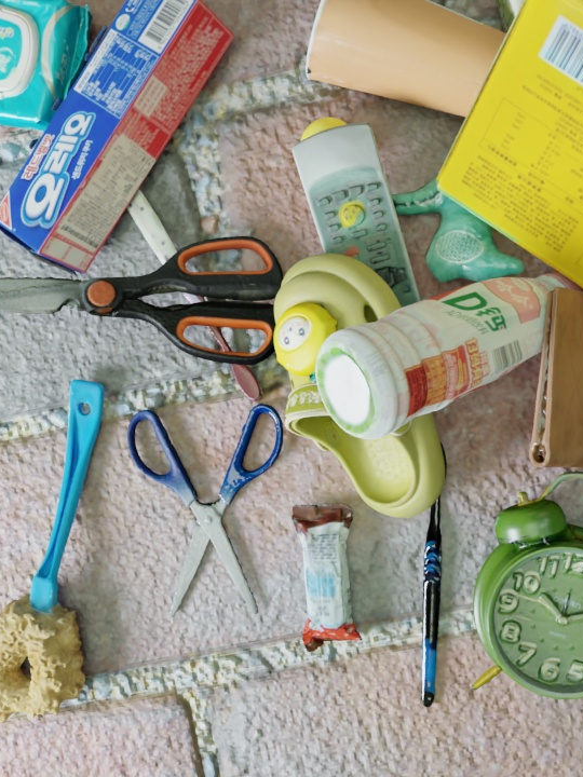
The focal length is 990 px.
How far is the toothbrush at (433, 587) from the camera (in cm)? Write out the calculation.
Edges: (433, 502), (432, 704)
True size across the line of sight ~ 14.3 cm
Apparent size = sqrt((433 - 432)**2 + (704 - 502)**2) = 202 px
Distance from the camera = focal length * true size / apparent size = 990 * 14.3 / 202 = 70.1 cm
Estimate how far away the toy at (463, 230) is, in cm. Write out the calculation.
Edges: (392, 195), (523, 271)
True size across the line of sight ~ 10.4 cm
Apparent size = sqrt((523 - 392)**2 + (271 - 195)**2) = 151 px
Distance from the camera = focal length * true size / apparent size = 990 * 10.4 / 151 = 68.2 cm
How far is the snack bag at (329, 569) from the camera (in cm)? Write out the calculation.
Edges: (311, 504), (319, 646)
True size across the line of sight ~ 10.0 cm
Apparent size = sqrt((319 - 311)**2 + (646 - 504)**2) = 142 px
Distance from the camera = focal length * true size / apparent size = 990 * 10.0 / 142 = 69.7 cm
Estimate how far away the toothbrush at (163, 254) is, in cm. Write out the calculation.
Edges: (133, 197), (259, 400)
True size across the line of sight ~ 17.3 cm
Apparent size = sqrt((259 - 133)**2 + (400 - 197)**2) = 239 px
Distance from the camera = focal length * true size / apparent size = 990 * 17.3 / 239 = 71.7 cm
